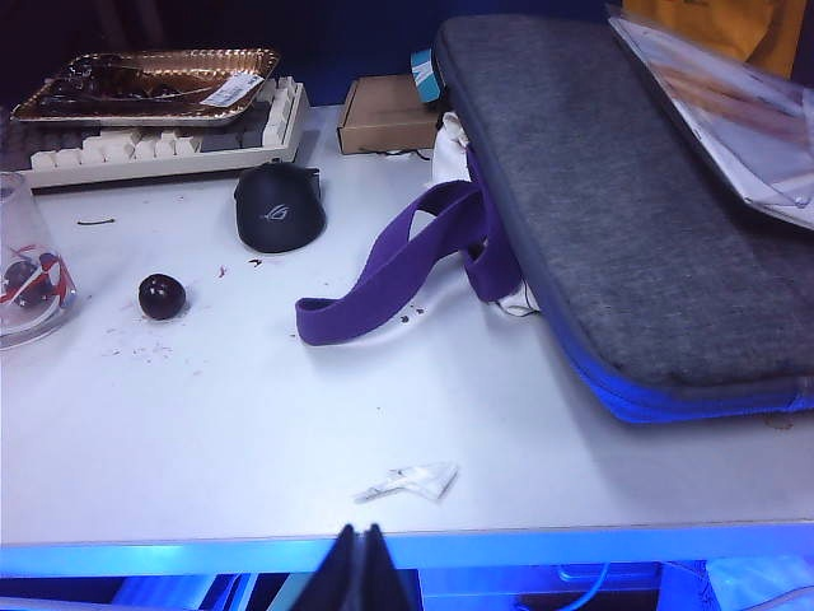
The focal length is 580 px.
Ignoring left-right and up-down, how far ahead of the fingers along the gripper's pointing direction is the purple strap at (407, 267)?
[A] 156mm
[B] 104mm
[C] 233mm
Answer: [C]
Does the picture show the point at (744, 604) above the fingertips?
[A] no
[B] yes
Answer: [A]
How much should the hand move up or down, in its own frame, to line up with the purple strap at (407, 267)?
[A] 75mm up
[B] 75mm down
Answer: [B]
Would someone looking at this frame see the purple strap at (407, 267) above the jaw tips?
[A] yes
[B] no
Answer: [A]
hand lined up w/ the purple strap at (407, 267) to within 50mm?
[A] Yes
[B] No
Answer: [B]
